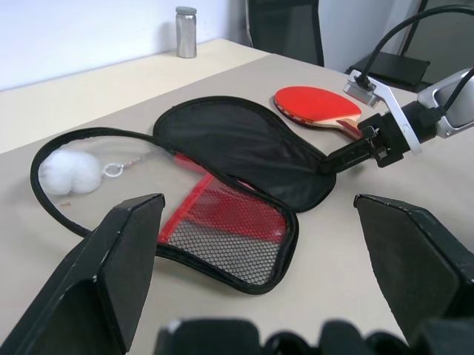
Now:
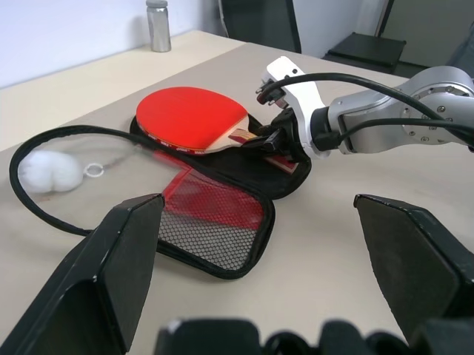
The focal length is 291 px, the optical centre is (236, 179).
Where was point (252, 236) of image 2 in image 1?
[276, 249]
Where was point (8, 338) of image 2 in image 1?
on the gripper
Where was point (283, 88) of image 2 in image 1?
moved
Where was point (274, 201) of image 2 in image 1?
[298, 214]
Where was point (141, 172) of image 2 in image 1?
[162, 177]
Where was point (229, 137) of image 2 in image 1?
moved
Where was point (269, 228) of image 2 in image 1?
[295, 245]
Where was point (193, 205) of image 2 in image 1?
[215, 215]
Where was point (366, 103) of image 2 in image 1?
moved
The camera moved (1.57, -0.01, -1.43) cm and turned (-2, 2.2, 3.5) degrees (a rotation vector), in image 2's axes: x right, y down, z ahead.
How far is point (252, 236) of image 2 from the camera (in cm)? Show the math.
In image 1: (276, 249)
Lens distortion: small
Without the rotation = (276, 249) rotated by (2, -2.2, -3.5) degrees = (268, 236)
Shift in x = 268 − 252 = 16 px
Pixels from centre = 268 − 236 = 32 px
Depth = (focal length × move right − pixels from centre × move ahead) ÷ shift = (291 × 1.57 − 32 × (-1.43)) ÷ 16 = (456.87 − (-45.76)) ÷ 16 = 502.63 ÷ 16 = 31.4 cm
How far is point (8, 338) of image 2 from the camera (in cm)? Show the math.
In image 1: it moves with the camera, so can't triangulate
Depth ≈ 5.0 cm
